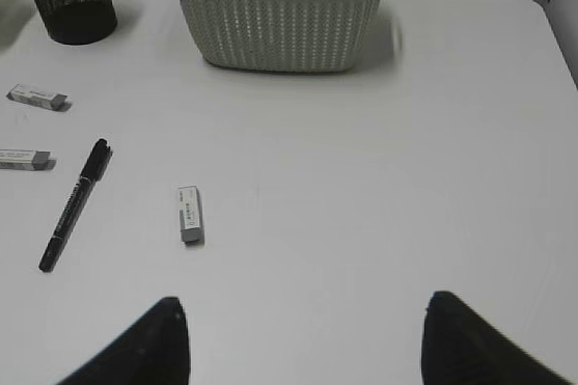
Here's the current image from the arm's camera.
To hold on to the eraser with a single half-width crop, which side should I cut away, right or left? right
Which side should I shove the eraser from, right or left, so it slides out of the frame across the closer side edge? right
